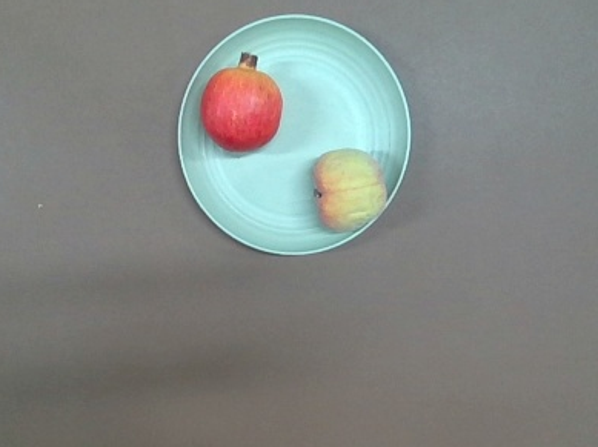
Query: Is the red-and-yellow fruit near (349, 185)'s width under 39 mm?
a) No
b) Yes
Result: a)
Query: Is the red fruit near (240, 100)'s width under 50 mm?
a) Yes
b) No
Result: b)
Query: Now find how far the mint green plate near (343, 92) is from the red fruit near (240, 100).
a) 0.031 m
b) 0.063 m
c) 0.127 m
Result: c)
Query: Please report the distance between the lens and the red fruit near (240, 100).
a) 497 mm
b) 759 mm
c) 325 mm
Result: a)
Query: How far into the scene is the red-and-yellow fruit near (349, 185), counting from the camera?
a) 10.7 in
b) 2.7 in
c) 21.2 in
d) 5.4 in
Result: c)
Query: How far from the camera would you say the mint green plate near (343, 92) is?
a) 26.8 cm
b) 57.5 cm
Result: b)
